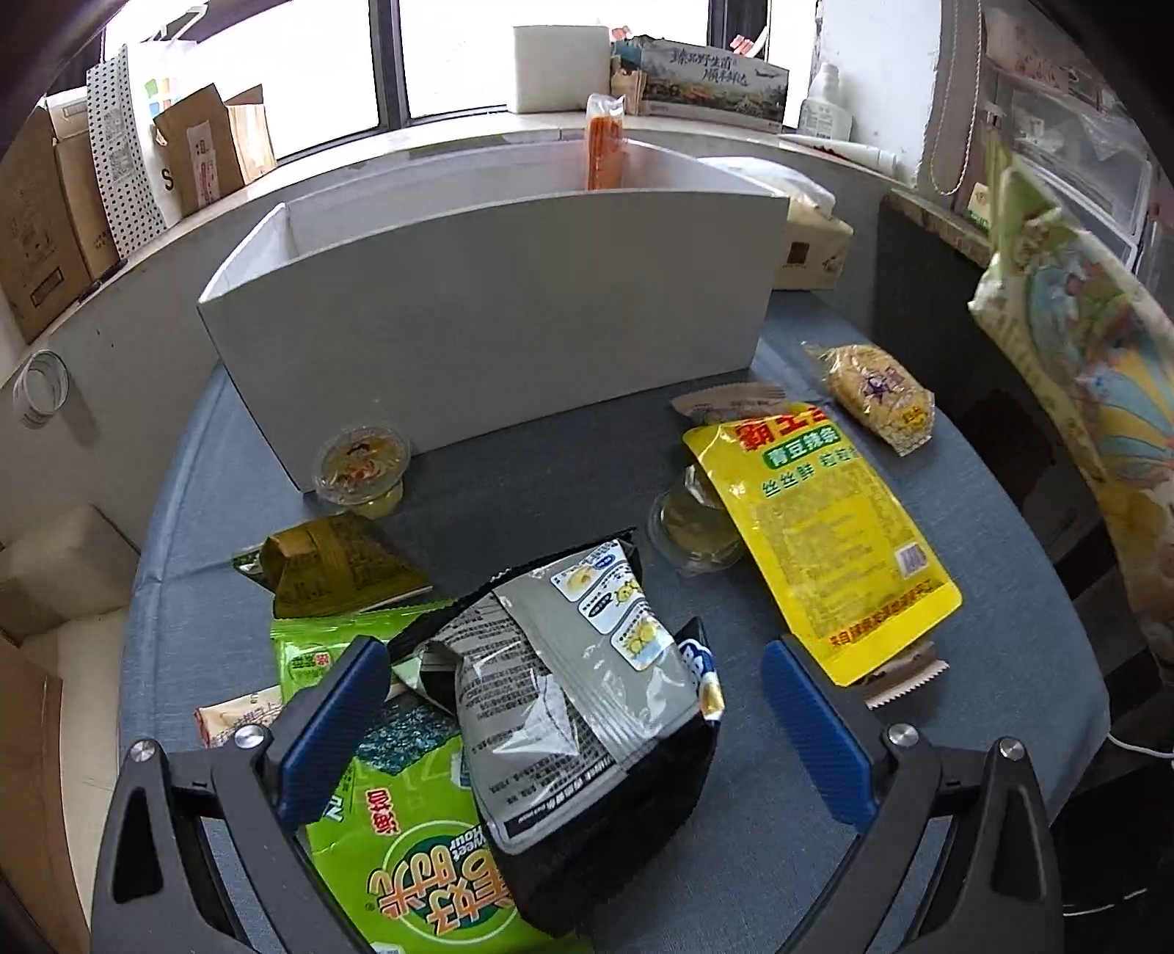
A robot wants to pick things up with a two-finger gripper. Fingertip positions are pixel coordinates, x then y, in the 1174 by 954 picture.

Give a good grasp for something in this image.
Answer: [[871, 452], [937, 426]]

